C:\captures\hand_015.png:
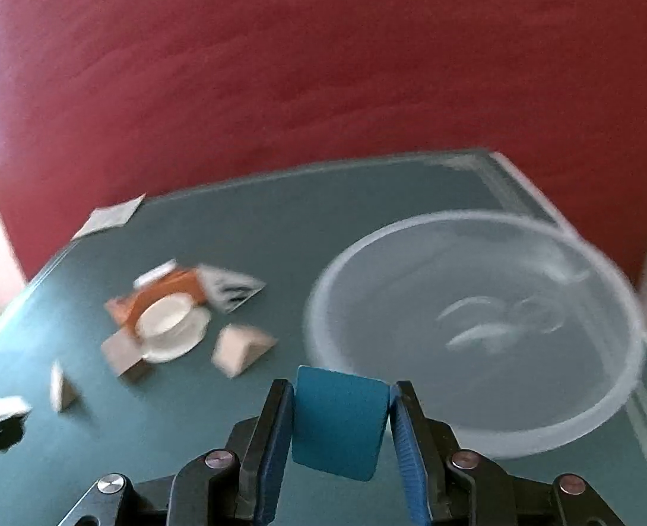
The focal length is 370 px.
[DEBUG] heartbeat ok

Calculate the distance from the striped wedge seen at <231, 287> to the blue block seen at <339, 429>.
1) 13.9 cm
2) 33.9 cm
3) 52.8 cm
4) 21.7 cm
4)
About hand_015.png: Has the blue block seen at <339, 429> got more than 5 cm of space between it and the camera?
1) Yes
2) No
1)
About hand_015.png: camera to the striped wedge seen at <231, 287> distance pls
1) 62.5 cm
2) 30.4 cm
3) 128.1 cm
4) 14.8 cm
2)
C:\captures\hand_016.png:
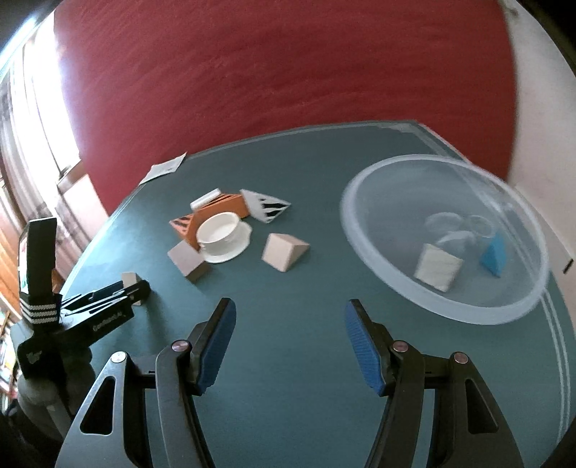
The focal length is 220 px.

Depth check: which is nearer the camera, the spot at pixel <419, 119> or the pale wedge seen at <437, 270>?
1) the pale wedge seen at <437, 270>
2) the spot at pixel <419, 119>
1)
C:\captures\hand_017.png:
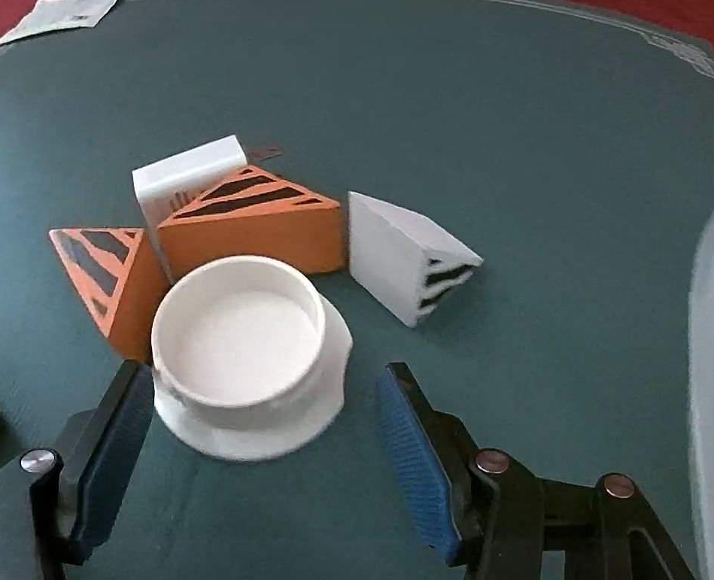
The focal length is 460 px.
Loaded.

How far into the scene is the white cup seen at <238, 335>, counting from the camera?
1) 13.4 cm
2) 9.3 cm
1)
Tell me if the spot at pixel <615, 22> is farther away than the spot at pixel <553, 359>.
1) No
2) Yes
2)
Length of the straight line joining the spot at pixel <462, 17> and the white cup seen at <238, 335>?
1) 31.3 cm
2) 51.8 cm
1)
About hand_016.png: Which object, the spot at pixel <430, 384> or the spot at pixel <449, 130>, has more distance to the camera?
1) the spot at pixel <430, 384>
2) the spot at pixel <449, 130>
2)
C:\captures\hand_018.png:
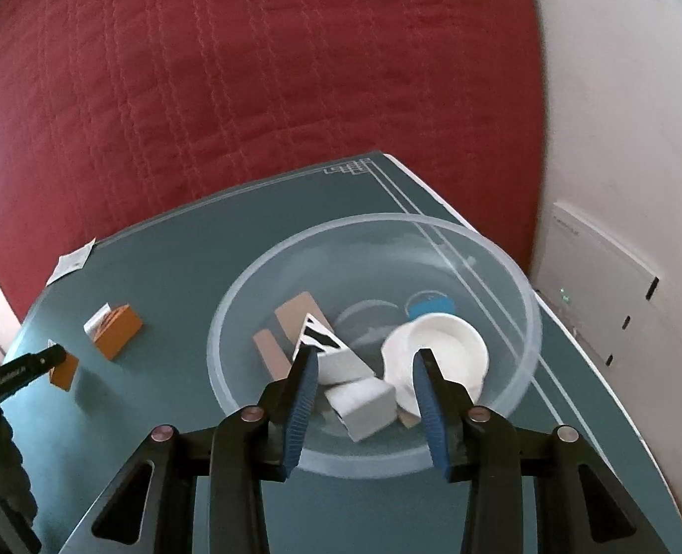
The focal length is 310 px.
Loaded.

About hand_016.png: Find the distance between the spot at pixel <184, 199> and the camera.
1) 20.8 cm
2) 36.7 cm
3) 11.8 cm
2)
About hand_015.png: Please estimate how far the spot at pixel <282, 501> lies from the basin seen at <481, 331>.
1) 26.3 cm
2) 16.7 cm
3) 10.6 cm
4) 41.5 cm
2)
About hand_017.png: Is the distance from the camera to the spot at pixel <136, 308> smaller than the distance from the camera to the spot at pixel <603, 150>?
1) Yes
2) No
1)
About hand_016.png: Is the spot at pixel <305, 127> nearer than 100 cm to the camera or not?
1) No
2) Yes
2)
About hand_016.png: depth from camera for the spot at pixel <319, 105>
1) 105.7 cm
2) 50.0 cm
2)
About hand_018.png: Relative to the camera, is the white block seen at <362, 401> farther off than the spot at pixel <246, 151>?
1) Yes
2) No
2)
